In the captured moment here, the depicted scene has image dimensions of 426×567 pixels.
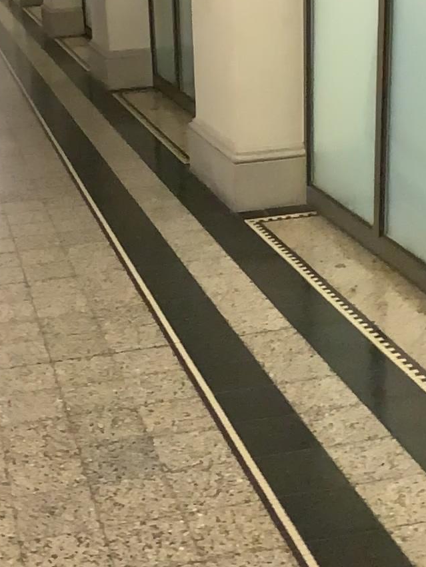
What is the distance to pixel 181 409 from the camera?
10.3 ft

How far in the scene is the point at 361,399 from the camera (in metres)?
3.15

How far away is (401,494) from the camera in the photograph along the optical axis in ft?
8.75

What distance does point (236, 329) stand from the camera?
368 cm

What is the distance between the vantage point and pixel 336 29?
186 inches

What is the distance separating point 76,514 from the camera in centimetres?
262

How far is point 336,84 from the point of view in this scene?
4.79 metres

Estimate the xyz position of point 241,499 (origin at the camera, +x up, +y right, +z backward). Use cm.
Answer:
(-54, 7, -268)

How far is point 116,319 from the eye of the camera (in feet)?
12.5

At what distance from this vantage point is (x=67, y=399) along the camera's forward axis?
322 cm
